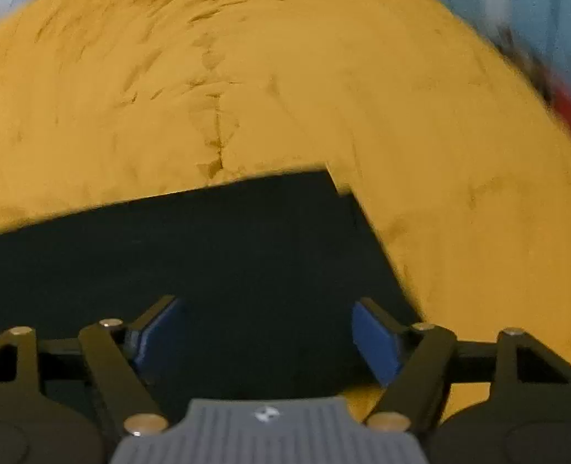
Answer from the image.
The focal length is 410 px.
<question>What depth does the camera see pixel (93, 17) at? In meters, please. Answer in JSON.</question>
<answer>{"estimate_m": 0.990}</answer>
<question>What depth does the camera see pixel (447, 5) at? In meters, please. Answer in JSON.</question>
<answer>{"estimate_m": 1.285}</answer>
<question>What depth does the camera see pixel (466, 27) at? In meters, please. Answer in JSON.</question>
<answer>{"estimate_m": 0.567}</answer>
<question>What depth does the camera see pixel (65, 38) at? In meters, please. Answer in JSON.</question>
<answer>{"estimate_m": 0.920}</answer>
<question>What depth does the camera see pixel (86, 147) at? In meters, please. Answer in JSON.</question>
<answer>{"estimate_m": 0.442}</answer>
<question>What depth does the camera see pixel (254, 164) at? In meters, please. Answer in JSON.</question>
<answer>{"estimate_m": 0.354}</answer>
